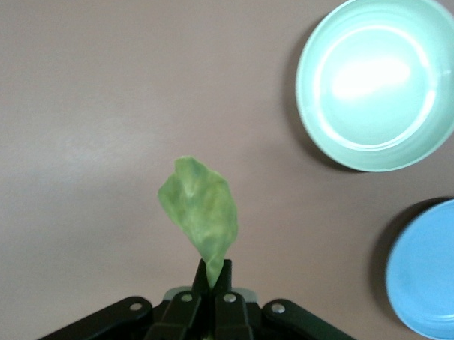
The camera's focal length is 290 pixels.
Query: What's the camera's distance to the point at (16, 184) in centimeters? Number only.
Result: 35.2
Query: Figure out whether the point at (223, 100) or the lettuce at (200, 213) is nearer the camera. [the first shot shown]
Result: lettuce at (200, 213)
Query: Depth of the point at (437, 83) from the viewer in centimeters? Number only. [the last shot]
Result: 32.8
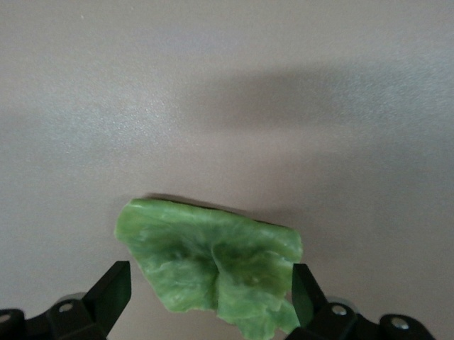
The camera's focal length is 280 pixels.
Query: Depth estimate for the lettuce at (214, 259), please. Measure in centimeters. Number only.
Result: 17.9
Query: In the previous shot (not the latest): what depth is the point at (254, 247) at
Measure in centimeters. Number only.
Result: 36.6
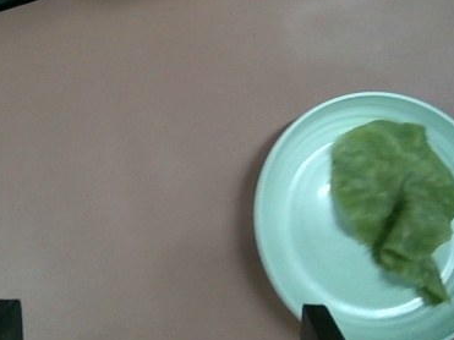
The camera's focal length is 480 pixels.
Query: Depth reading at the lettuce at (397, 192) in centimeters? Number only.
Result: 38.9
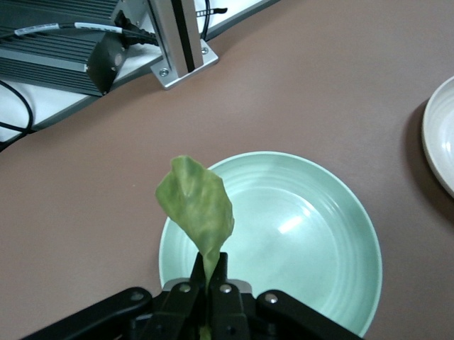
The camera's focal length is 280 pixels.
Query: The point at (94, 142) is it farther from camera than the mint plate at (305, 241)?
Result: Yes
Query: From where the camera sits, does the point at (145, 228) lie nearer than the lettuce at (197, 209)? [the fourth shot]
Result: No
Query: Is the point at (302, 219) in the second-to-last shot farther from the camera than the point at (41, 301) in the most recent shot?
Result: Yes
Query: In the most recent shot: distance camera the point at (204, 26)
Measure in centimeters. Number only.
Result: 37.3
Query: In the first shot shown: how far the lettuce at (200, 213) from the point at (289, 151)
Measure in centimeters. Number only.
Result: 22.9
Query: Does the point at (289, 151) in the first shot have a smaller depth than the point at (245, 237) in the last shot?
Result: No
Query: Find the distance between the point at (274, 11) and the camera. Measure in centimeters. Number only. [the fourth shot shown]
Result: 37.9
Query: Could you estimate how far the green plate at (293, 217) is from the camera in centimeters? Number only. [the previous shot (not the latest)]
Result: 37.8
